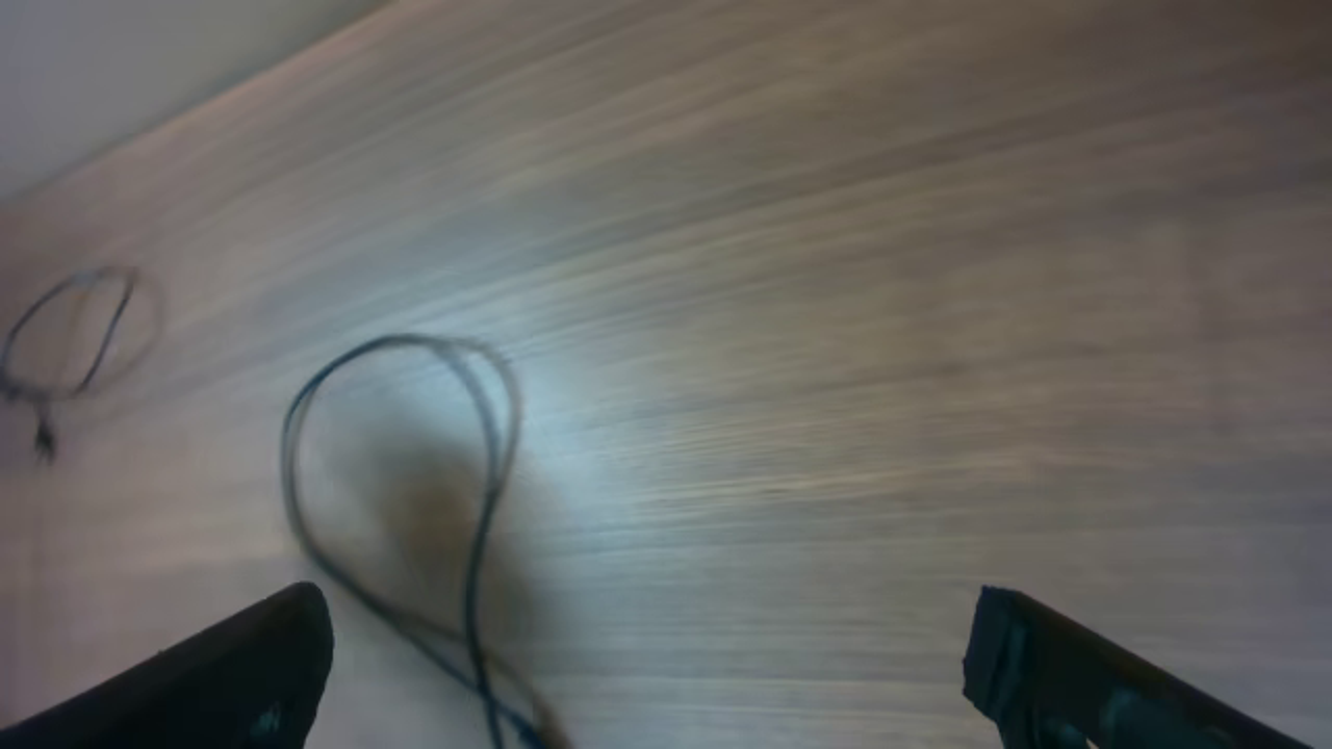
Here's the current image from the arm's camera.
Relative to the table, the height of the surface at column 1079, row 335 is 0.0 centimetres.
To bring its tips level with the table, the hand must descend 24.1 centimetres.
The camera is 33.2 centimetres above the table.
